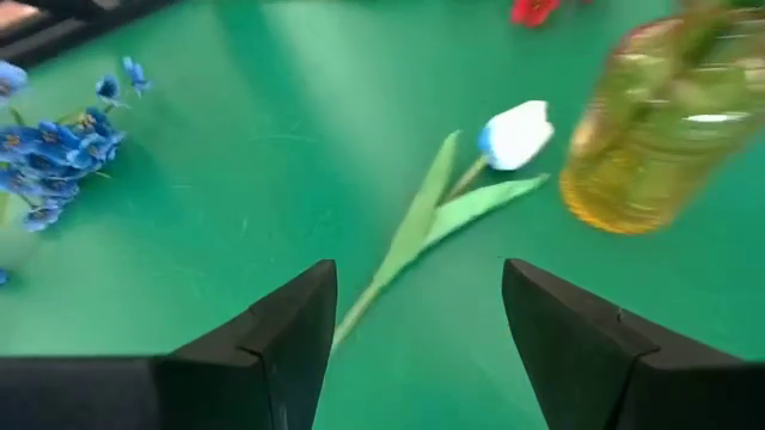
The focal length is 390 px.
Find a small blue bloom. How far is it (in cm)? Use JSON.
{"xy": [134, 71], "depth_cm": 34.4}
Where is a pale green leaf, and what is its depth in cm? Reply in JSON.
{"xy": [482, 201], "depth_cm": 23.7}
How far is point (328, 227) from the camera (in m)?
0.260
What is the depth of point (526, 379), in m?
0.195
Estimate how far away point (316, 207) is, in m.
0.270
